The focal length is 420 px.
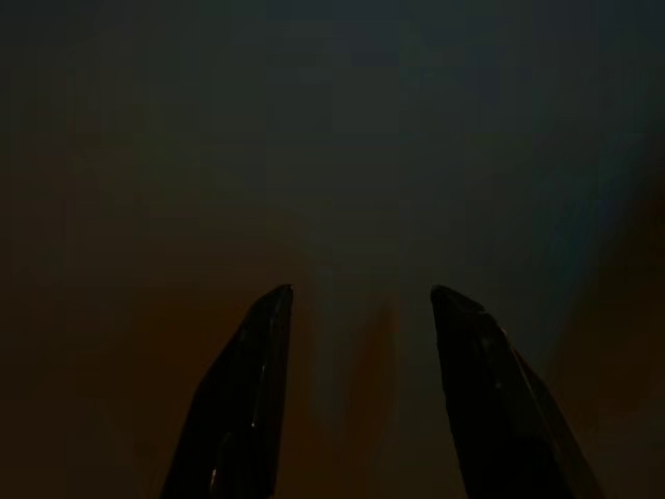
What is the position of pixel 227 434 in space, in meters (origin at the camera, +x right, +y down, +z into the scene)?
(-0.017, 0.029, 0.067)

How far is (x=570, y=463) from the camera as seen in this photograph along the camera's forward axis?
0.200 ft

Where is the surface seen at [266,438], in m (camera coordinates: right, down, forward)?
(-0.011, 0.033, 0.073)

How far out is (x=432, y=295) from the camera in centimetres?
11.1

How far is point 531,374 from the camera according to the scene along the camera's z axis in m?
0.075

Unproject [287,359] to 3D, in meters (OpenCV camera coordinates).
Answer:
(-0.011, 0.028, 0.110)

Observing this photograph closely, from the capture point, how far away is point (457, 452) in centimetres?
8.7

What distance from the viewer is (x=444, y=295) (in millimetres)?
103

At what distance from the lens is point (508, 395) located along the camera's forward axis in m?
0.070

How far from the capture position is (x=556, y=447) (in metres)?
0.062

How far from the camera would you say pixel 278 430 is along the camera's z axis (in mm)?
87

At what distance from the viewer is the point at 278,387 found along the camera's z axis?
0.087 metres
